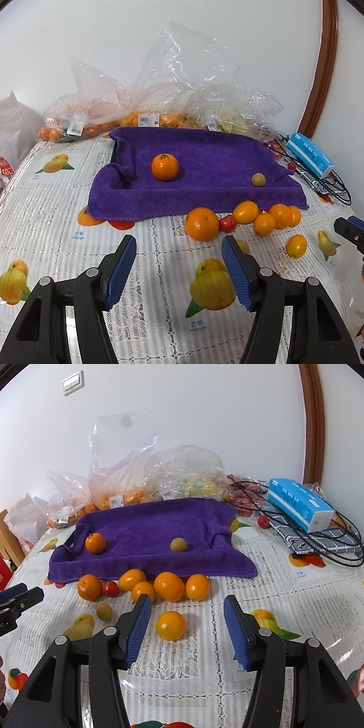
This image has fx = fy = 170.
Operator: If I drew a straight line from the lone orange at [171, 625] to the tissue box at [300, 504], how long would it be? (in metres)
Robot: 0.324 m.
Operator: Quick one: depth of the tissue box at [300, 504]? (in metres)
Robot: 0.281 m.
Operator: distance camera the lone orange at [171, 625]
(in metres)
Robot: 0.169 m.
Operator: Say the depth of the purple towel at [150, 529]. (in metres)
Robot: 0.374 m.
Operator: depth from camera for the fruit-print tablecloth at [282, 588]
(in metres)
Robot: 0.212 m.
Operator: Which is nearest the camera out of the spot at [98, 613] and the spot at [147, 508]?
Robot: The spot at [98, 613].
